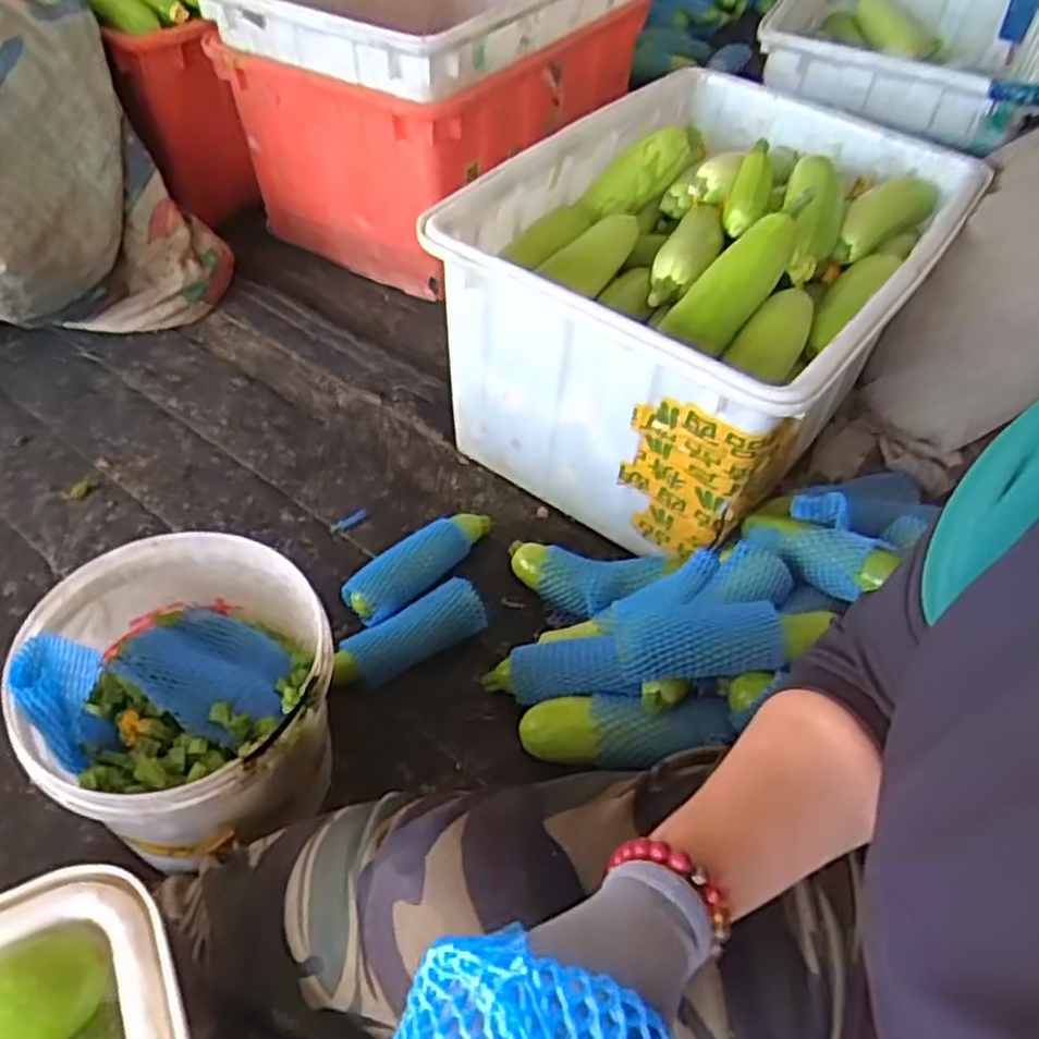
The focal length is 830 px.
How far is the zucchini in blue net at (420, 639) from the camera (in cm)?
96.8
